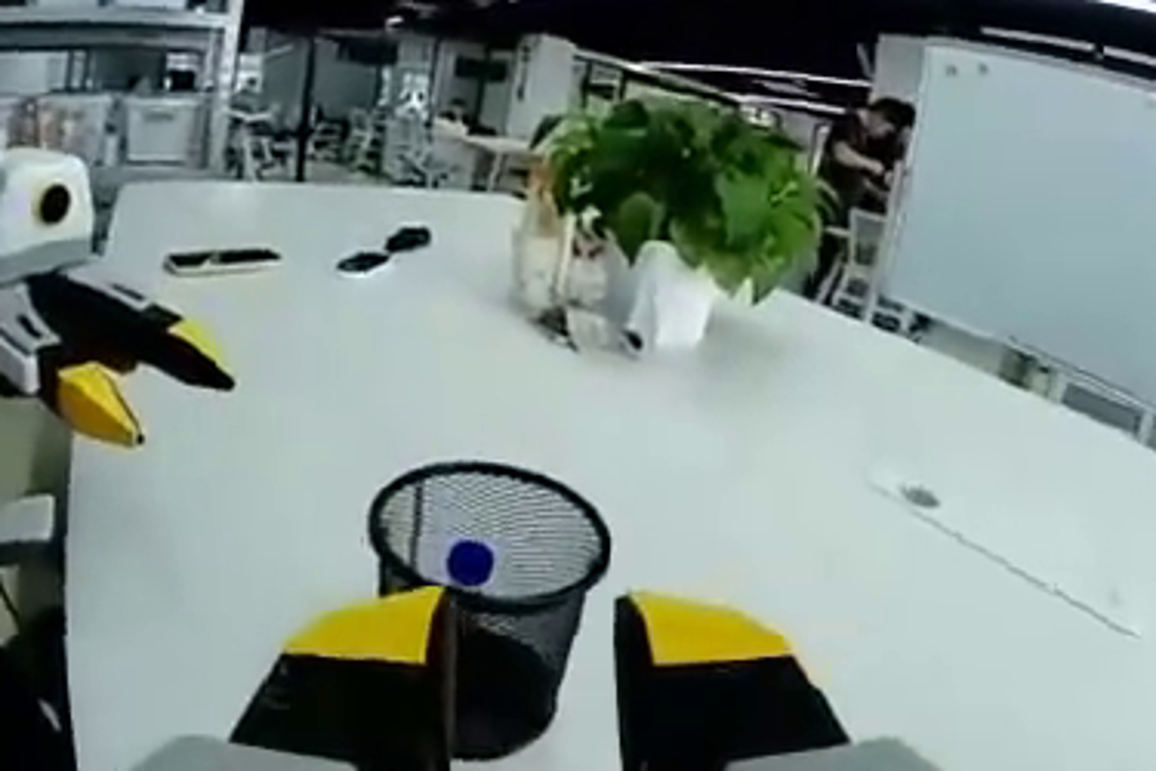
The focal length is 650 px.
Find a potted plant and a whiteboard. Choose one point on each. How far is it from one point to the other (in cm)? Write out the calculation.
Potted plant: pixel (704, 198), depth ~ 67.1 cm
Whiteboard: pixel (1061, 189), depth ~ 91.0 cm
Difference across the image ~ 87.1 cm
Depth difference = 91.0 - 67.1 = 23.9 cm
Straight-line distance = sqrt(difference across the image**2 + depth difference**2) = sqrt(87.1**2 + 23.9**2) = 90.3 cm
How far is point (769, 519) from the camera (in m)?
0.428
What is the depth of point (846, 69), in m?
4.509
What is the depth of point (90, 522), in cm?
30.7
